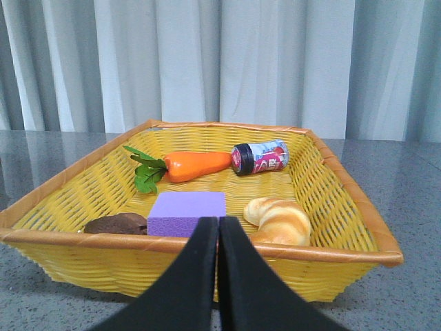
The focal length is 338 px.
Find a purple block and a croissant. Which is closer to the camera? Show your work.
Purple block: at (188, 214), depth ≈ 26.1 cm
Croissant: at (279, 219), depth ≈ 31.2 cm
Compare the depths: 26.1 < 31.2
Answer: purple block
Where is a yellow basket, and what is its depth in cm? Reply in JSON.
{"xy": [331, 252], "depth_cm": 21.3}
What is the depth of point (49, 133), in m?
0.733
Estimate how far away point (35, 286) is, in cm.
29.1
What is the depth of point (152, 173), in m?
0.455
